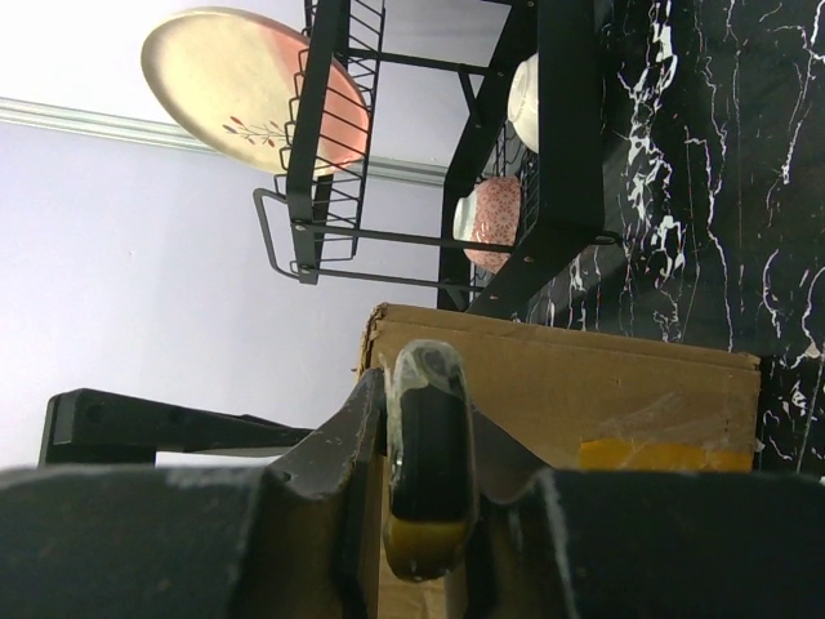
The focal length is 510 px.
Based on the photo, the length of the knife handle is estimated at 3.6cm.
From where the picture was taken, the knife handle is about 6.9cm away.
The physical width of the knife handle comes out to 1.2cm.
